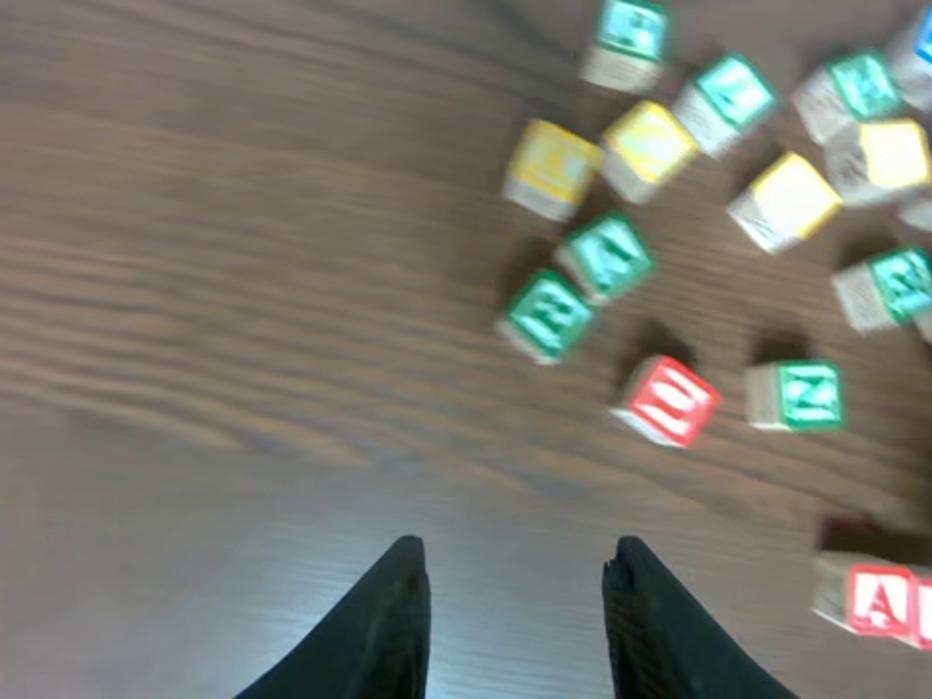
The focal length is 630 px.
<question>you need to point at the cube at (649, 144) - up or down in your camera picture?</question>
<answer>up</answer>
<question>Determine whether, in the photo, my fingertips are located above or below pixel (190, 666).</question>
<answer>above</answer>
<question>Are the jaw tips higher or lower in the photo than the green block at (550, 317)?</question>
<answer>lower</answer>
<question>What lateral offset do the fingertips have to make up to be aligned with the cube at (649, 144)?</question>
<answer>62 millimeters right</answer>
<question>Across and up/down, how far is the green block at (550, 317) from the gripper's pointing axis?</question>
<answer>16 millimeters right; 37 millimeters down</answer>
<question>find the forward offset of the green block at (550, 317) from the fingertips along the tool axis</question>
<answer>184 millimeters</answer>
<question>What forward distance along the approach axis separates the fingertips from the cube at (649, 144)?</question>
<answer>230 millimeters</answer>
